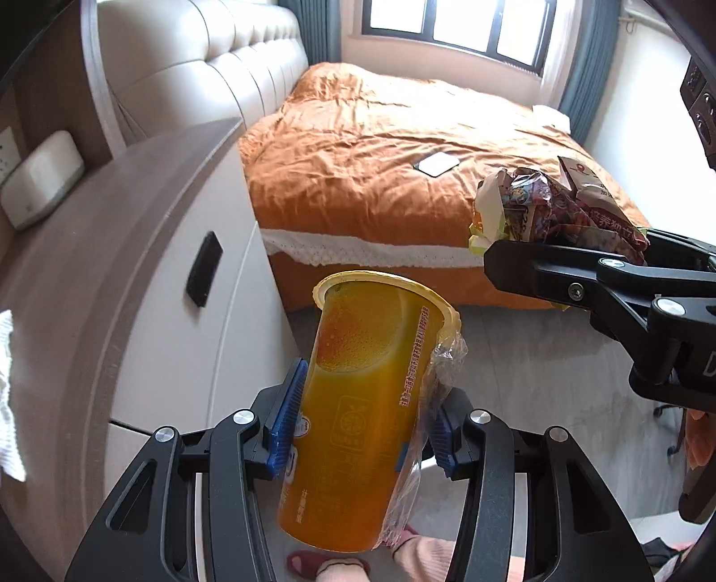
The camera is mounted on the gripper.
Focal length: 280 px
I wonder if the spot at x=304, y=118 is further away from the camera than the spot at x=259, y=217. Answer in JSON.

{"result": true}

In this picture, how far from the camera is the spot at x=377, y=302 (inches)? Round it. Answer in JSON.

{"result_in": 3}

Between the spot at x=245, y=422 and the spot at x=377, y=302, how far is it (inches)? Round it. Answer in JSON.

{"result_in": 2}

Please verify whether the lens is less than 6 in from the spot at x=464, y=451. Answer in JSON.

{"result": true}

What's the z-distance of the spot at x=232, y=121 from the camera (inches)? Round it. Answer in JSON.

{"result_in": 10}

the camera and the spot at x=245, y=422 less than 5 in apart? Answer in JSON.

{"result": true}

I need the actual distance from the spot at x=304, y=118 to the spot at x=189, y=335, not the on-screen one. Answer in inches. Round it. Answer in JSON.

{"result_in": 37}

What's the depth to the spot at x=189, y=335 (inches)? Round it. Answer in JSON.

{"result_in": 8}

